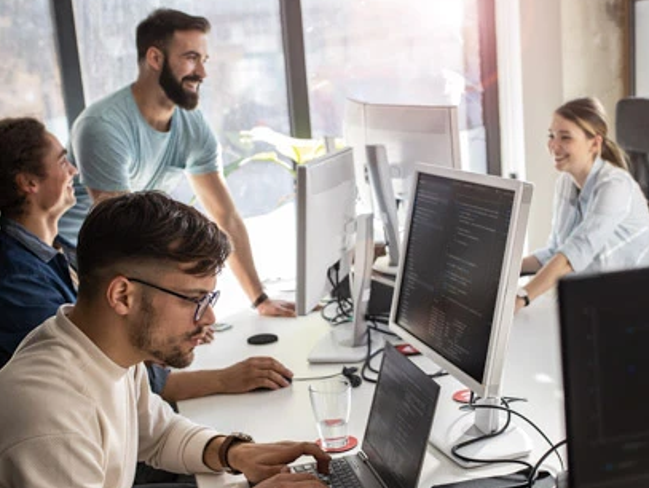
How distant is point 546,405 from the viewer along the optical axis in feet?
5.90

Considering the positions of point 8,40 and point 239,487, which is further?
point 8,40

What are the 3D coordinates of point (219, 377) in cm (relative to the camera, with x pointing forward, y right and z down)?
(208, -25, 31)

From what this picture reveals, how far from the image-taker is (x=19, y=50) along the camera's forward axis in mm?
3906

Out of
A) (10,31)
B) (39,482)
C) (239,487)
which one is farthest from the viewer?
(10,31)

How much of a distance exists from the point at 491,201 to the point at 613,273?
2.62 ft

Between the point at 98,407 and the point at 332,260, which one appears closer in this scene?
the point at 98,407

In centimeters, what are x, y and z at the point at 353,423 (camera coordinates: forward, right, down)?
(179, 6, 36)

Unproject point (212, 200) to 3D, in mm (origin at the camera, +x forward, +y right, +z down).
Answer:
(3318, -410, -160)

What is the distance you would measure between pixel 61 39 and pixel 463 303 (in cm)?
289

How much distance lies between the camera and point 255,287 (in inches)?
117

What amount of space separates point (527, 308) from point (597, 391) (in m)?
1.93

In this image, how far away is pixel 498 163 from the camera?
15.2ft

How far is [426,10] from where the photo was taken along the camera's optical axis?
4.43 metres

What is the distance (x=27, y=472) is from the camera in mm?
1233

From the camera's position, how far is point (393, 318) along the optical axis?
1.88 m

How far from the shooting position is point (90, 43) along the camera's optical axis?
13.1 feet

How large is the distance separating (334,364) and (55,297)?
27.1 inches

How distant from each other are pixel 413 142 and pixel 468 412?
1.12m

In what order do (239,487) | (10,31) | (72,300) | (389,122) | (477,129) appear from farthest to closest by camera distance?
(477,129)
(10,31)
(389,122)
(72,300)
(239,487)

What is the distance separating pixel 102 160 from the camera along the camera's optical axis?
295 centimetres

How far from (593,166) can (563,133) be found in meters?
0.17
